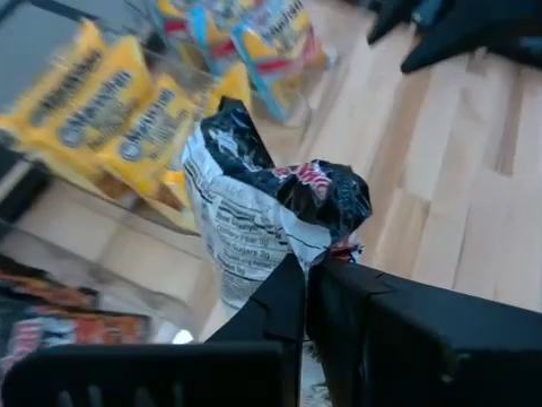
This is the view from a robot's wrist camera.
Does the spot at x=70, y=102 fall at a range of less than 0.73 metres from the camera? Answer: yes
Say the depth of the spot at x=208, y=55. Answer: 0.438 metres or so.
Please report the distance between the lens and the spot at x=106, y=149. Answer: Estimated at 0.338 metres.
Quick one: depth of the spot at x=470, y=19? Answer: The depth is 0.199 metres.
From this vantage point, how far off is the spot at x=38, y=34? Answer: Roughly 1.587 metres.
So how far away from us is the spot at x=154, y=309 in this picture? Answer: 0.358 metres.
